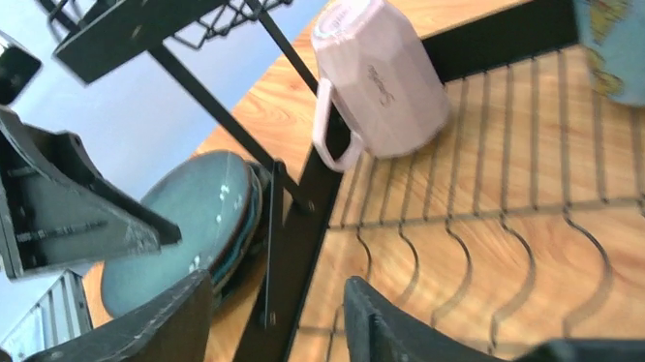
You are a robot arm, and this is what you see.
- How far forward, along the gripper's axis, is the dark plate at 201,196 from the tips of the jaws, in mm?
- 252 millimetres
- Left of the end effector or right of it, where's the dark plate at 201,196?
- left
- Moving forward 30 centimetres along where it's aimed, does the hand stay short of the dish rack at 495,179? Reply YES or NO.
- NO
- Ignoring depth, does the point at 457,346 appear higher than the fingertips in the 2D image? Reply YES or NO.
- NO
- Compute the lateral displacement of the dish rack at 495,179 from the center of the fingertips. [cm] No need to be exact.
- right 15 centimetres
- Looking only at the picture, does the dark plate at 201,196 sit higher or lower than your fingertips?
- higher
